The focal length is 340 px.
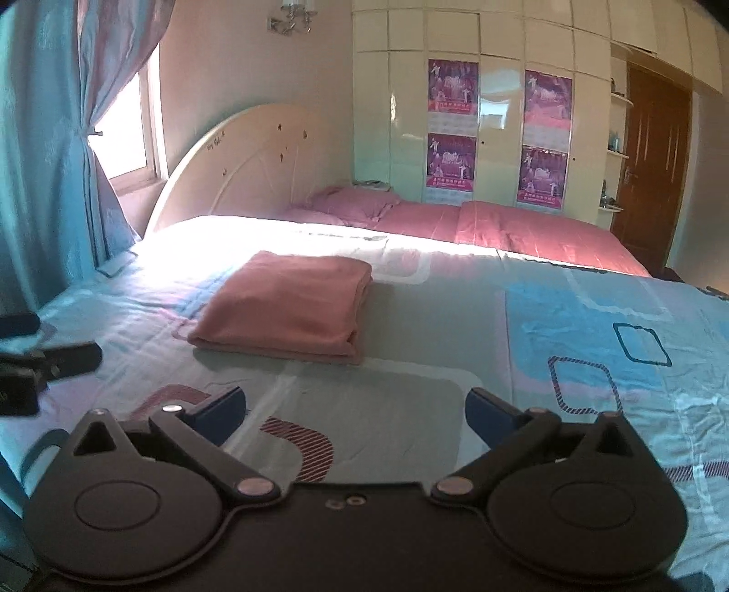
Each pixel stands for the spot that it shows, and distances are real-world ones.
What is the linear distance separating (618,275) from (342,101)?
93.17 inches

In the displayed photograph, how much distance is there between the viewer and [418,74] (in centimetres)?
215.8

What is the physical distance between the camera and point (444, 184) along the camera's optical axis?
257.2 centimetres

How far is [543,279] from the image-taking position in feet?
2.032

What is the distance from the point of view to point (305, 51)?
1.628 m

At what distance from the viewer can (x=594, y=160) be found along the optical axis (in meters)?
2.076

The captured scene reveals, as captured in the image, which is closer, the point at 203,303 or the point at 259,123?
the point at 203,303

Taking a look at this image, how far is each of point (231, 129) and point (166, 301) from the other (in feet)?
3.285

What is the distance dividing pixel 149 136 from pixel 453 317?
118.1 centimetres

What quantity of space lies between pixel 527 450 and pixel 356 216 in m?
1.779

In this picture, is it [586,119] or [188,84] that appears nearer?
[188,84]

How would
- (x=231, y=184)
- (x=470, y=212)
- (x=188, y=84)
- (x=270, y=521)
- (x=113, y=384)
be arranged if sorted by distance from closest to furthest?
1. (x=270, y=521)
2. (x=113, y=384)
3. (x=188, y=84)
4. (x=231, y=184)
5. (x=470, y=212)

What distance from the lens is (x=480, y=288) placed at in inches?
23.23

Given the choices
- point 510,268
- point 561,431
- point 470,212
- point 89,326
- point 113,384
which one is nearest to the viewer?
point 561,431

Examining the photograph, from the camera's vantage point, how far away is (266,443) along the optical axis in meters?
0.323

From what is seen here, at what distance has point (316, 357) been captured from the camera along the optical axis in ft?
1.411

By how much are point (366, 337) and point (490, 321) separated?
0.198 metres

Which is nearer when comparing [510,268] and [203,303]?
[203,303]

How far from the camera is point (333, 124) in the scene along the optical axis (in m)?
2.203

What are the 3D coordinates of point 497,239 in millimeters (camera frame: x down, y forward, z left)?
(-329, 1382, -613)

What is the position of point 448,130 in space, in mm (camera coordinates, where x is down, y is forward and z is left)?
(-1455, 2346, -716)

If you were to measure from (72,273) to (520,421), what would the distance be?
105.6 centimetres

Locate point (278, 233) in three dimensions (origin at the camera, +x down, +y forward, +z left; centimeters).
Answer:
(-20.0, 81.4, 19.6)
